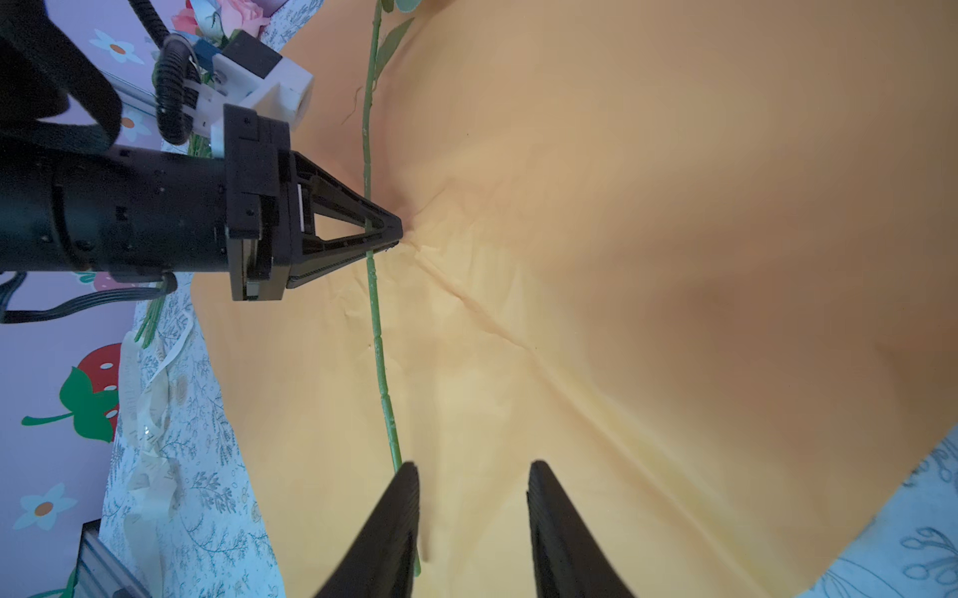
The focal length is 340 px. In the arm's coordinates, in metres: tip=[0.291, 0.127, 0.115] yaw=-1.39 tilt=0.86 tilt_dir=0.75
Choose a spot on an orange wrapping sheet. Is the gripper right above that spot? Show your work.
Orange wrapping sheet: pixel (666, 181)
Going straight down, the gripper lands at: (570, 430)
Offset right in the image ≈ 0.058 m
Offset up in the image ≈ 0.117 m
Image right, in the arm's axes = (cos(yaw), sin(yaw)) = (cos(-1.39), sin(-1.39)) = (0.180, -0.984)
Image up, in the arm's axes = (-sin(yaw), cos(yaw)) = (0.984, 0.180)
Move = offset right * image right + offset up * image up = 0.058 * (0.180, -0.984) + 0.117 * (0.984, 0.180) = (0.126, -0.036) m
New position = tip + move = (0.291, 0.127) + (0.126, -0.036) = (0.417, 0.091) m
Length of the move = sqrt(0.126^2 + (-0.036)^2) = 0.131 m
Lined up (within 0.02 m)? 0.131 >= 0.02, so no
